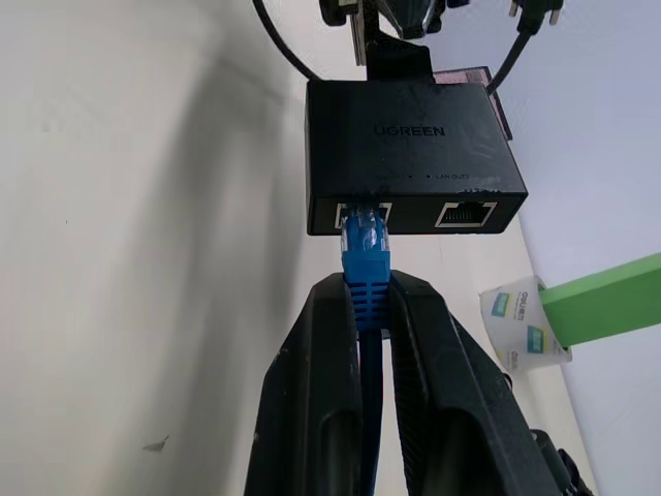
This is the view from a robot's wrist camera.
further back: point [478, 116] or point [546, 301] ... Point [546, 301]
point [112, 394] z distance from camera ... 111 mm
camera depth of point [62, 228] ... 118 mm
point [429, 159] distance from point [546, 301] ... 362 mm
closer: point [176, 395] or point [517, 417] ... Point [517, 417]
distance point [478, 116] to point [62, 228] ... 130 mm
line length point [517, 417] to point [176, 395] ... 101 mm
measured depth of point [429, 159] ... 117 mm
